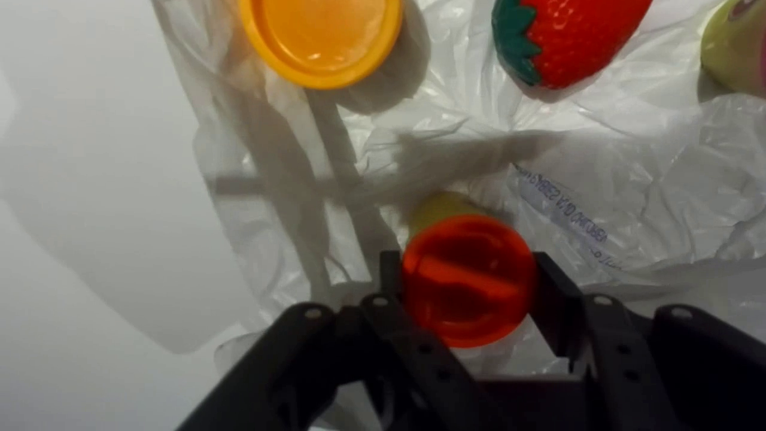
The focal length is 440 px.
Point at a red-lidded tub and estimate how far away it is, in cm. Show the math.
Position in the image: (470, 300)
Opposite edges: (409, 234), (523, 320)
Apparent span = sqrt((523 - 409)^2 + (320 - 234)^2) = 143 px
Physical span ≈ 4.9 cm
Depth = focal length * physical span / apparent span = 440 * 4.9 / 143 = 15.1 cm
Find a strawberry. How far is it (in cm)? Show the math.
Position in the image: (568, 42)
Opposite edges: (495, 44), (624, 44)
Apparent span = 624 - 495 = 129 px
Physical span ≈ 4.1 cm
Depth = focal length * physical span / apparent span = 440 * 4.1 / 129 = 14.0 cm
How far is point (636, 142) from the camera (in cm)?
17.8
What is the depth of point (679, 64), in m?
0.17
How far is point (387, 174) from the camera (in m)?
0.20
